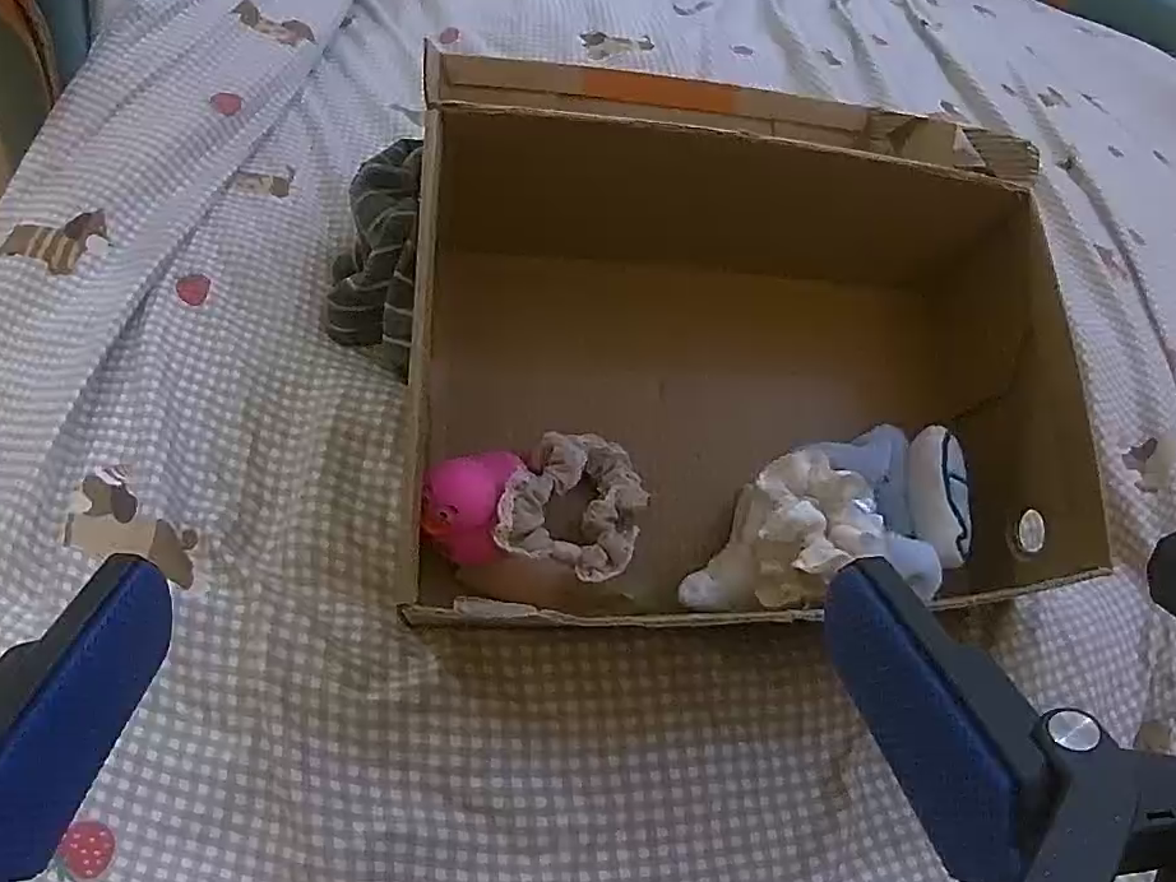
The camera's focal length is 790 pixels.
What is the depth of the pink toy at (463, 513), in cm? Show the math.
Actual size ≈ 4.5 cm
Opposite edges: (450, 560), (480, 453)
Apparent size = sqrt((480 - 450)^2 + (560 - 453)^2) = 111 px
Distance from the camera = focal length * actual size / apparent size = 790 * 4.5 / 111 = 32.0 cm
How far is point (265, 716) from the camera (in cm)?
25.1
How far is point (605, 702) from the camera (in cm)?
26.7
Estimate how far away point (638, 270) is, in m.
0.389
